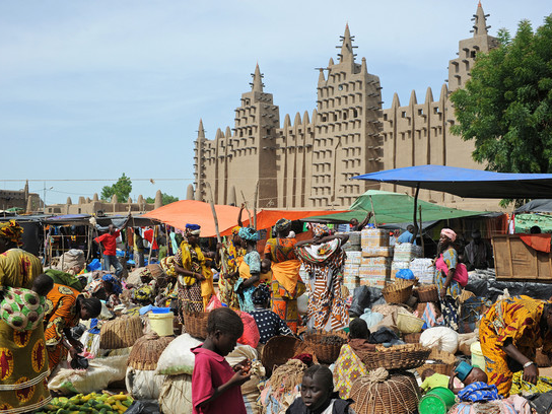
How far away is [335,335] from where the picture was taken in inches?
251

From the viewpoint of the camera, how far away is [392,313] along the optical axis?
868cm

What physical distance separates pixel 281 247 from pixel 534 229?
612cm

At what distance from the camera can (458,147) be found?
29130mm

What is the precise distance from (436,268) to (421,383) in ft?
10.2

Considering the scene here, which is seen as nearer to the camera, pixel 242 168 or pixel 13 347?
pixel 13 347

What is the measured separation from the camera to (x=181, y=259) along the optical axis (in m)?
7.49

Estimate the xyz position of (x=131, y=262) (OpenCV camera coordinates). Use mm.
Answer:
(-4995, 1911, 21600)

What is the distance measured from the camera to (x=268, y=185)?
139 ft

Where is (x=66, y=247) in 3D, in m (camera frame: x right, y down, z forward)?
(-8.13, 1.56, 24.33)

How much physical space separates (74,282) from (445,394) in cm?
317

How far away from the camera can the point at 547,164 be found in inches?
650

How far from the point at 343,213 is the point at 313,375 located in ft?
47.4

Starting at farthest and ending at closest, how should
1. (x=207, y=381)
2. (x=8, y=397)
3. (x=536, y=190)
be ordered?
(x=536, y=190) → (x=8, y=397) → (x=207, y=381)

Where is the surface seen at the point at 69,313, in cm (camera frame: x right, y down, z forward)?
(-170, 87, 514)

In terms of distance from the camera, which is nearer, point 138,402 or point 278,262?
point 138,402

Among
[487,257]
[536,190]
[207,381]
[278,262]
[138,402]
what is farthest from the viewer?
[487,257]

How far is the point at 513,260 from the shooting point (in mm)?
10530

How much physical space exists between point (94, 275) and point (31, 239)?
9.54 m

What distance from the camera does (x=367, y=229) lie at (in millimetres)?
11621

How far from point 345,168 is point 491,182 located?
2675 centimetres

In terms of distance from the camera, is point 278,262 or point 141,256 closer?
point 278,262

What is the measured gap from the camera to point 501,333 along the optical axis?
428cm
